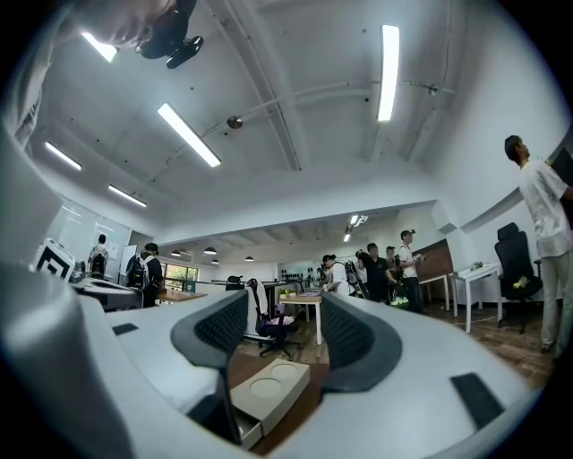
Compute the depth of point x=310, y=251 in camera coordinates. 5.25 meters.
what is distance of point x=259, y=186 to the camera 3.14 meters.
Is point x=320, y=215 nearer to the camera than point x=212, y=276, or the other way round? Point x=320, y=215.
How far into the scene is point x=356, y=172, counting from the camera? 2.50 meters.
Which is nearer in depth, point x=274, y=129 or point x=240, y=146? Point x=274, y=129.
